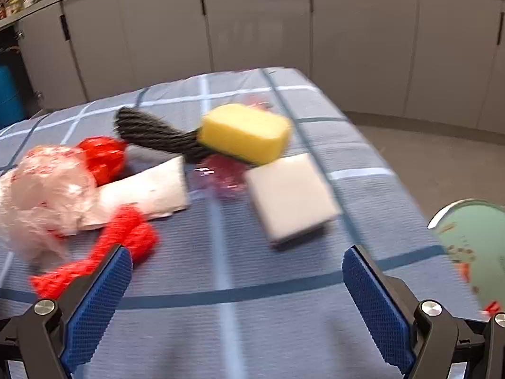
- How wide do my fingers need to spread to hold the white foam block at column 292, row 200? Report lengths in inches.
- Around 2.3 inches, I'd say.
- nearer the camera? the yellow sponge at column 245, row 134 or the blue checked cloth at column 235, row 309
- Closer: the blue checked cloth
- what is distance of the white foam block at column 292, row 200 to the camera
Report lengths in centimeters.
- It's 20.6 centimeters away.
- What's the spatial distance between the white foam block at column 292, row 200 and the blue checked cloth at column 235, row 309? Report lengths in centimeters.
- They're about 8.6 centimeters apart.
